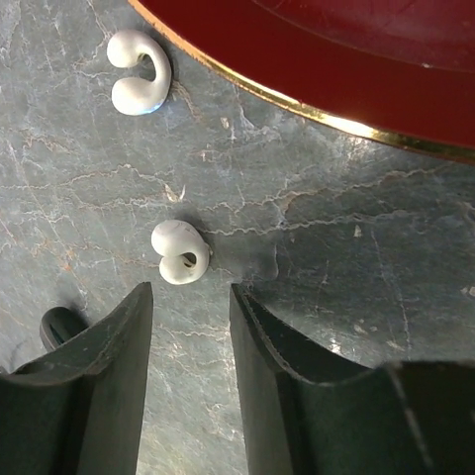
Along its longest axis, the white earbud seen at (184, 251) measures 3 centimeters.
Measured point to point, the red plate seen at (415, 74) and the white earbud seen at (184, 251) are 10 centimeters apart.
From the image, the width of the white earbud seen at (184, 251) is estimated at 2 centimeters.
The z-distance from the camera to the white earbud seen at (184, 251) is 15 centimeters.
